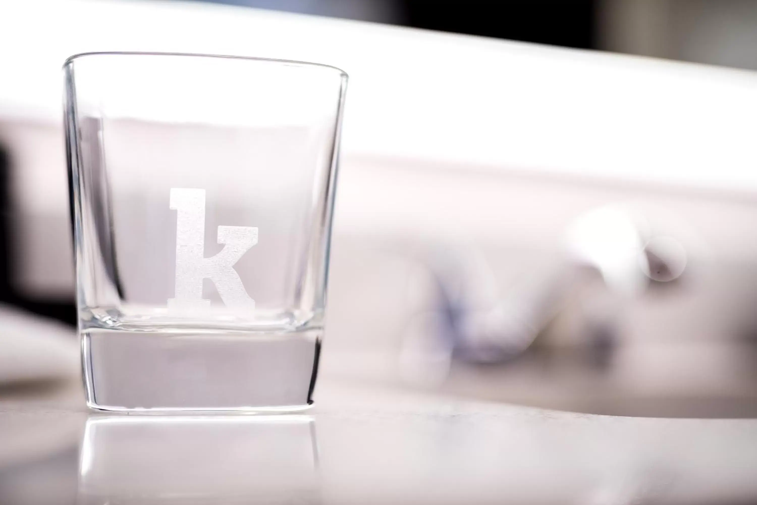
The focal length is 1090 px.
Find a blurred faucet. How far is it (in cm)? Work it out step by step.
Position in the image: (549, 292)
Edges: (410, 335), (680, 247)
Size in pixels = √((680 - 410)² + (335 - 247)²) = 284 px
Actual size ≈ 12.2 cm
Depth = focal length × actual size / size in pixels = 1090 × 12.2 / 284 = 46.8 cm
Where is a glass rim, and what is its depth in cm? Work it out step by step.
Position in the image: (194, 55)
Edges: (66, 57), (348, 76)
Size in pixels = √((348 - 66)² + (76 - 57)²) = 283 px
Actual size ≈ 7.7 cm
Depth = focal length × actual size / size in pixels = 1090 × 7.7 / 283 = 29.7 cm
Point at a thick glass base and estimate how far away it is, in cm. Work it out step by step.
Position in the image: (200, 369)
Edges: (84, 369), (316, 372)
Size in pixels = √((316 - 84)² + (372 - 369)²) = 232 px
Actual size ≈ 6.4 cm
Depth = focal length × actual size / size in pixels = 1090 × 6.4 / 232 = 30.1 cm
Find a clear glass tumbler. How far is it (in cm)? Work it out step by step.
Position in the image: (200, 225)
Edges: (200, 56), (200, 407)
Size in pixels = 407 - 56 = 351 px
Actual size ≈ 9.9 cm
Depth = focal length × actual size / size in pixels = 1090 × 9.9 / 351 = 30.7 cm
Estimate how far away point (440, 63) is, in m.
0.477
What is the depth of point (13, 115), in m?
0.420
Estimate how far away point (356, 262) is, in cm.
45.6
